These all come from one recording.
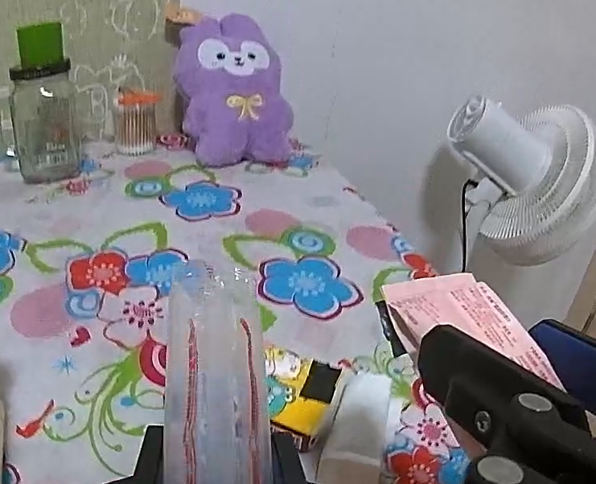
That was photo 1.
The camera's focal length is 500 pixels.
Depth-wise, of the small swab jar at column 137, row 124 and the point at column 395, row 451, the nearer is the point at column 395, row 451.
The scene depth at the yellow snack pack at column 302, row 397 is 0.257m.
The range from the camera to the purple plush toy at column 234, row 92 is 0.581m.
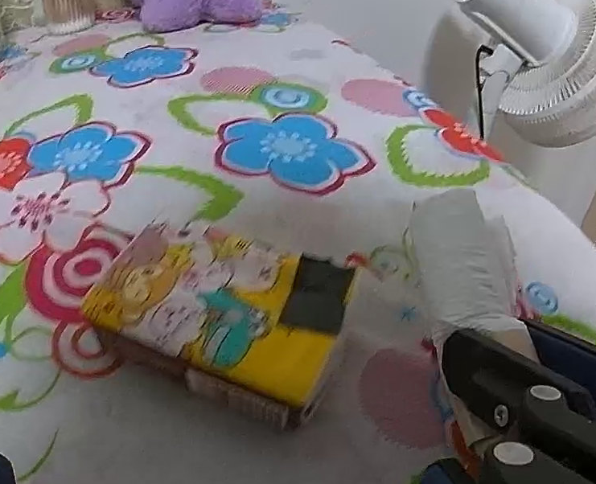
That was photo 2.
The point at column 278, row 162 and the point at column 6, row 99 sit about 0.232m from each other.
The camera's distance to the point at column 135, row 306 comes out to 0.139m.
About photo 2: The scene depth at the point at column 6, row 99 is 0.321m.
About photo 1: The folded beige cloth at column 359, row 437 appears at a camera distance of 0.251m.
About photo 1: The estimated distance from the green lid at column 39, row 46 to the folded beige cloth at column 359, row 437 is 0.499m.
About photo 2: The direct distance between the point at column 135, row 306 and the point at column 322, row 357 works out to 0.057m.
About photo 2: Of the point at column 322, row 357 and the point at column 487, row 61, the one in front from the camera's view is the point at column 322, row 357.
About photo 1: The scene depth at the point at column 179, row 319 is 0.121m.
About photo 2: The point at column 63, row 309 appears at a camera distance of 0.167m.
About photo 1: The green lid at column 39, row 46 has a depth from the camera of 0.464m.
